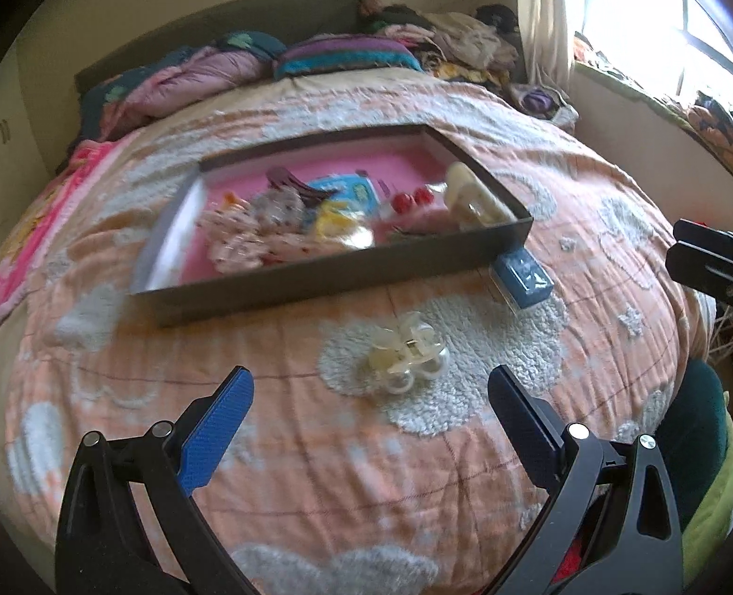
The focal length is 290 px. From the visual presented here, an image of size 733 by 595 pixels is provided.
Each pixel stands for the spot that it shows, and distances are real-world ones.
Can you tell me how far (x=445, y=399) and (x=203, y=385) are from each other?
0.486 ft

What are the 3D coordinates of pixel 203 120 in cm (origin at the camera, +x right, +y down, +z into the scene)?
(-39.1, -41.7, 51.3)

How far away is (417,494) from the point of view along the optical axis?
0.125 meters

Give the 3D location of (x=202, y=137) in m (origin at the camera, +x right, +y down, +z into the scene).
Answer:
(-0.325, -0.313, 0.441)

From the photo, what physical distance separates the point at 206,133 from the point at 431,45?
56.70 inches

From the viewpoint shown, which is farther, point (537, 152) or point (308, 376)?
point (537, 152)

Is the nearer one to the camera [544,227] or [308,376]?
[308,376]

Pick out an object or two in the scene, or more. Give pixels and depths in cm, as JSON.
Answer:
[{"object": "tray", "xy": [332, 278], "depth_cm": 18.1}, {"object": "hair clip", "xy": [407, 351], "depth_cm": 15.0}, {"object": "blanket", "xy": [463, 471], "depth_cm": 13.0}]

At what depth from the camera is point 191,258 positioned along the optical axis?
0.741 ft

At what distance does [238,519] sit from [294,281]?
0.148m

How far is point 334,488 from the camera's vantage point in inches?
5.00

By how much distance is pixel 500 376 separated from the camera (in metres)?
0.098

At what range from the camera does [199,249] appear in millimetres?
233

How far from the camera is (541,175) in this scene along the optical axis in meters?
0.300

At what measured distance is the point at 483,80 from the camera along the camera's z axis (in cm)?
127.4

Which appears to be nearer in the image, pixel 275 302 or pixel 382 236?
pixel 275 302

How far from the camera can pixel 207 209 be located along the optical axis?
277 millimetres

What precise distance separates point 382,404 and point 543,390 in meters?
0.104
